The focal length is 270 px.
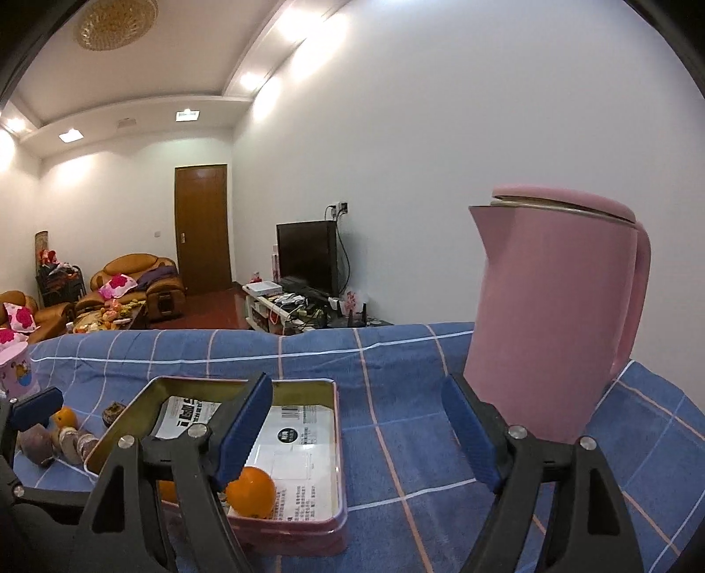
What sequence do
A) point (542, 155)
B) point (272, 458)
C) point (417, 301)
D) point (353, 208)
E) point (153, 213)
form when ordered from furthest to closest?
point (153, 213), point (353, 208), point (417, 301), point (542, 155), point (272, 458)

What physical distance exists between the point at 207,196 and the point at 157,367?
436.3 cm

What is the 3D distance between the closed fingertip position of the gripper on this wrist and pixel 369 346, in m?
0.175

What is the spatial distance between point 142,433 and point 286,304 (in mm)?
1584

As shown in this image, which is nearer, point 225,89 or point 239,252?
point 225,89

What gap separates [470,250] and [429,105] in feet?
2.360

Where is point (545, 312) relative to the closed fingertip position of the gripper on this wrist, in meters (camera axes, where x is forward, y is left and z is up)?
(0.001, -0.111, 0.031)

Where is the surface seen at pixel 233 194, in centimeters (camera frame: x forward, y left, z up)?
(375.6, 193.3, 174.0)

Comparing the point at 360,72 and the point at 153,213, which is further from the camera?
the point at 153,213

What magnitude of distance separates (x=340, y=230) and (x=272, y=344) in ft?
4.864

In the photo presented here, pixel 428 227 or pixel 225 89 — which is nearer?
pixel 428 227

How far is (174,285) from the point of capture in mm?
2739

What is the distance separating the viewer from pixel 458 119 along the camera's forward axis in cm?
89.7

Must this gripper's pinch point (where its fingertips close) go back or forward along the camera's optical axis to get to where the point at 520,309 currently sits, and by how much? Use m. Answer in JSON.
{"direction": "forward", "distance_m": 0.019}

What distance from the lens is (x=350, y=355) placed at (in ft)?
0.967

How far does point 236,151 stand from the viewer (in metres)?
3.492

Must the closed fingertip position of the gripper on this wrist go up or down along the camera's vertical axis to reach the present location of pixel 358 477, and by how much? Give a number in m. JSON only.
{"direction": "down", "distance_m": 0.102}

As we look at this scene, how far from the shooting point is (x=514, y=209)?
5.31 inches

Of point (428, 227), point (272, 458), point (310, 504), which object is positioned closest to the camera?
point (310, 504)

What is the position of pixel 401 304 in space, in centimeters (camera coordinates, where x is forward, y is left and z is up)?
(139.2, -24.3, -0.7)

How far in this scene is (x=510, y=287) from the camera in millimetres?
155

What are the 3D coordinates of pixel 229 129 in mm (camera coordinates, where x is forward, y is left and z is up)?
(3553, 2139, 2969)

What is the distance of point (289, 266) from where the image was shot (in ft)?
6.654

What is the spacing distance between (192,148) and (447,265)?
4.389 meters

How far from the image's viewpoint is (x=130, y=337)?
11.36 inches

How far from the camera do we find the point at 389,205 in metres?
1.333

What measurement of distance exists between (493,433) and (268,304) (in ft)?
6.209
